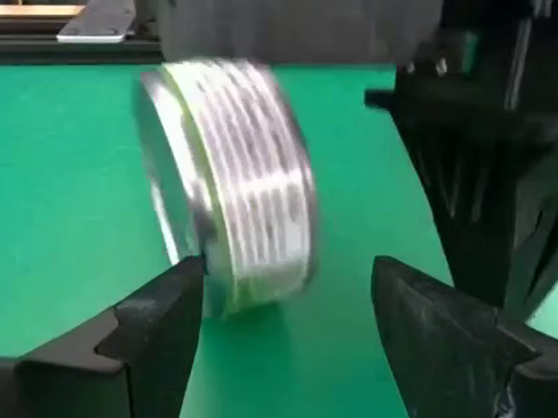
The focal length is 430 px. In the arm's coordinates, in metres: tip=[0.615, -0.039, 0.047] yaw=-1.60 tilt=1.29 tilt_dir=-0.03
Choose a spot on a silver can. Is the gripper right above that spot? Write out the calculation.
Silver can: pixel (227, 188)
Going straight down, the gripper lands at: (281, 377)
Offset right in the picture: about -0.016 m
Offset up in the picture: about 0.015 m
Picture right, in the arm's axes = (cos(yaw), sin(yaw)) = (cos(-1.60), sin(-1.60)) = (-0.029, -1.000)
Picture up, in the arm's axes = (-sin(yaw), cos(yaw)) = (1.000, -0.029)
Move = offset right * picture right + offset up * picture up = -0.016 * (-0.029, -1.000) + 0.015 * (1.000, -0.029) = (0.015, 0.016) m
Goal = tip + move = (0.615, -0.039) + (0.015, 0.016) = (0.630, -0.023) m
Distance to move = sqrt(0.015^2 + 0.016^2) = 0.022 m
Lined up (within 0.02 m)? 0.022 >= 0.02, so no
